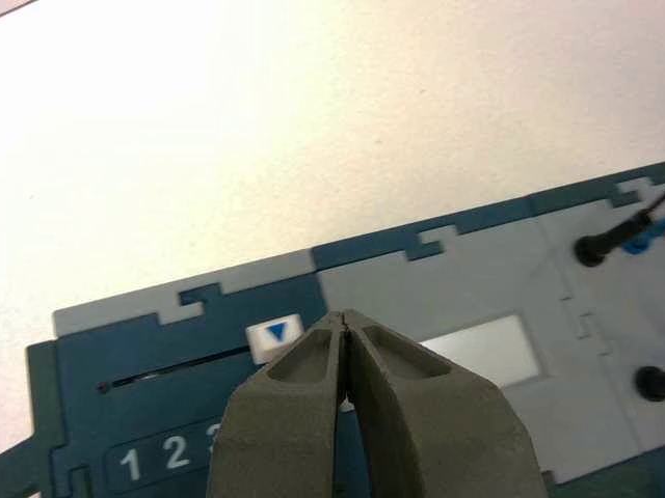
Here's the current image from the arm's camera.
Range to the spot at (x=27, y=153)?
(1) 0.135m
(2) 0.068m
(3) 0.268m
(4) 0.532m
(3) 0.268m
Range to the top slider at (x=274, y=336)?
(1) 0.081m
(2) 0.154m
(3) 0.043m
(2) 0.154m
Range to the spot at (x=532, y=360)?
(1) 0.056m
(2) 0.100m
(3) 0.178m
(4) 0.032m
(3) 0.178m
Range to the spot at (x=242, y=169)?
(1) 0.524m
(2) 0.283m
(2) 0.283m
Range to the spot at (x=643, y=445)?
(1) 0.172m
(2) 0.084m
(1) 0.172m
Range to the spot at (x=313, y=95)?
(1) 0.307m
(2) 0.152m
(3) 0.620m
(1) 0.307m
